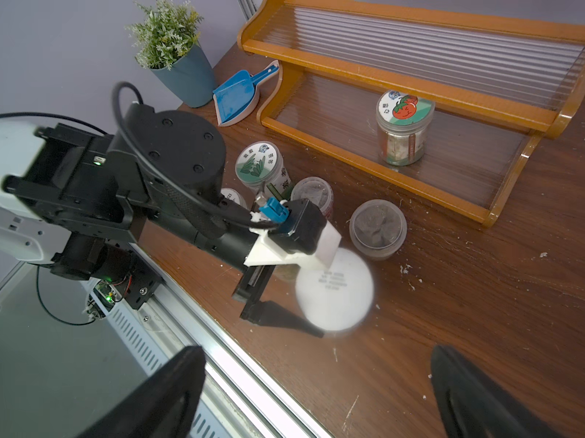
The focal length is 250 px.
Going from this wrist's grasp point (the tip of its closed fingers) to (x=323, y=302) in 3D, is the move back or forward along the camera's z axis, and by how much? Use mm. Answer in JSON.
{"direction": "forward", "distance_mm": 155}

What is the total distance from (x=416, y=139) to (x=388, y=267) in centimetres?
19.3

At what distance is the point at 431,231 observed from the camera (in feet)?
1.256

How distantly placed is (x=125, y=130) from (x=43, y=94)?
62.7 centimetres

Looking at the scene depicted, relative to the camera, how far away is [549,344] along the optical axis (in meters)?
0.291

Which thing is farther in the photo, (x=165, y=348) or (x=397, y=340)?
(x=165, y=348)

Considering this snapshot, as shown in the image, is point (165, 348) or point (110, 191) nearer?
point (110, 191)

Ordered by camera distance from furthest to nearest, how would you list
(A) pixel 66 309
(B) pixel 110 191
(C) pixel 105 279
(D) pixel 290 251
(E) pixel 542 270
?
(A) pixel 66 309
(C) pixel 105 279
(E) pixel 542 270
(B) pixel 110 191
(D) pixel 290 251

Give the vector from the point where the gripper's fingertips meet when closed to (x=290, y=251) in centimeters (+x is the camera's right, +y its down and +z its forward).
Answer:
(-0.5, -2.7, 9.2)

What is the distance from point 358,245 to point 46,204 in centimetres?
32.3

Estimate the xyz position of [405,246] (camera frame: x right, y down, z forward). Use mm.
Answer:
(181, 41, 386)

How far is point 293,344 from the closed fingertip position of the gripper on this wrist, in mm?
306

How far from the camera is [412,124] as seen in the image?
0.349 meters

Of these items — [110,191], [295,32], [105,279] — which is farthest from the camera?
[105,279]

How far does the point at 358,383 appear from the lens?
0.330 m

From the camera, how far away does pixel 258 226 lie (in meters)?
0.194

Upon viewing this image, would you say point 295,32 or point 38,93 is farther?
point 38,93

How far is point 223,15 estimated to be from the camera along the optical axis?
2.526 ft

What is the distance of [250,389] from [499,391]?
0.376 metres

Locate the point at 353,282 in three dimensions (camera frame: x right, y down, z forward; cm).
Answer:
(6.3, 6.1, 25.0)

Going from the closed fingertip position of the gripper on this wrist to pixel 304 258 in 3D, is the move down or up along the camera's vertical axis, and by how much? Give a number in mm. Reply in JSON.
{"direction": "up", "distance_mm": 22}

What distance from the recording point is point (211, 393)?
37.9 centimetres

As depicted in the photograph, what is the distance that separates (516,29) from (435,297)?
13.06 inches

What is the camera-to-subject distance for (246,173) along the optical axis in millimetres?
411

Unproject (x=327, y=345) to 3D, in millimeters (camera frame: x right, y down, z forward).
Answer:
(52, 173, 360)

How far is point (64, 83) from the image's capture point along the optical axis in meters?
0.577

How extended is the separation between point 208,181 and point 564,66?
38.6cm
